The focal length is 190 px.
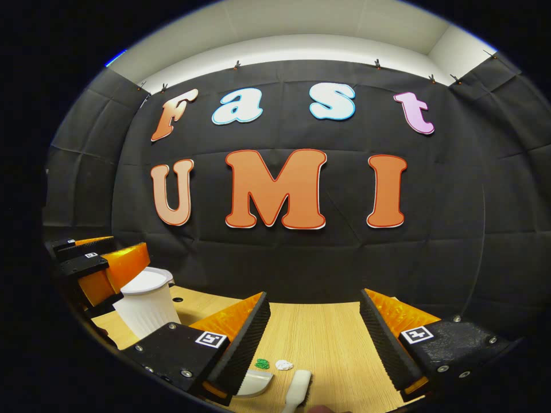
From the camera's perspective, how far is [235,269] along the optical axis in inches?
25.15

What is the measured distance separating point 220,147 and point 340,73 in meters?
0.585

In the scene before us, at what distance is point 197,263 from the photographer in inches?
26.30

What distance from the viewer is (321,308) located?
559 mm

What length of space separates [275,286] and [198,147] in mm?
649

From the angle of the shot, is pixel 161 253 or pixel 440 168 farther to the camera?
pixel 161 253

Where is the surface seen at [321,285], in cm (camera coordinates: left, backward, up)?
(-15.2, -58.1, -32.2)

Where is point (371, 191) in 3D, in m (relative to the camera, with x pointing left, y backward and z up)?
(-0.298, -0.514, 0.056)

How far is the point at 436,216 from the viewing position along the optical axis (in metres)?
0.467

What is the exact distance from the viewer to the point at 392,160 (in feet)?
1.609

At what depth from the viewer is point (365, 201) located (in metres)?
0.520

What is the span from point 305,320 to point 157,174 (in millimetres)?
832

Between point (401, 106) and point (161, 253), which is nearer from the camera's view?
point (401, 106)

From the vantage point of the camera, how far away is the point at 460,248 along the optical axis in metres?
0.427

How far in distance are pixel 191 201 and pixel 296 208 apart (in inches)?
15.29

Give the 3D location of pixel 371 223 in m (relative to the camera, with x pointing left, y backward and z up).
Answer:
(-0.299, -0.518, -0.060)

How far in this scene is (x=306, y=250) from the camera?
57.4cm

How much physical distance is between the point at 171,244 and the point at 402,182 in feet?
2.970

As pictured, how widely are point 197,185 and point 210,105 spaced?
374 millimetres

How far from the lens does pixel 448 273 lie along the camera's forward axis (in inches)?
17.38
